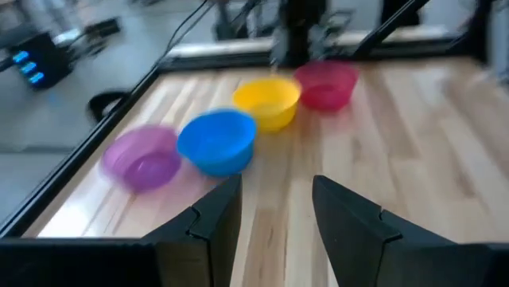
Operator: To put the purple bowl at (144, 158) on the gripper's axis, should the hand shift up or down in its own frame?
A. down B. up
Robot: A. down
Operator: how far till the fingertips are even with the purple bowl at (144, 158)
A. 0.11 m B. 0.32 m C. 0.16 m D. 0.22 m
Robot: B. 0.32 m
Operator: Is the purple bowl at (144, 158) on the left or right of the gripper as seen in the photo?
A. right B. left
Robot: B. left
